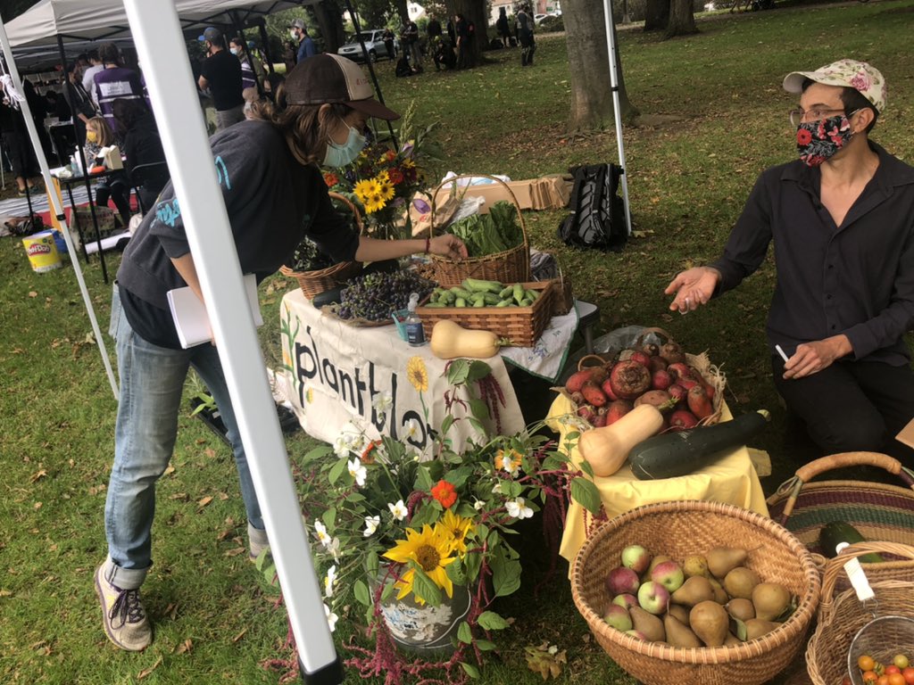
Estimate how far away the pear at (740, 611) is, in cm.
205.5
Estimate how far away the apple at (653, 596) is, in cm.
212.5
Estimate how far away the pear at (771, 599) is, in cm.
201.8
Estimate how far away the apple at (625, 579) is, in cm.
220.5
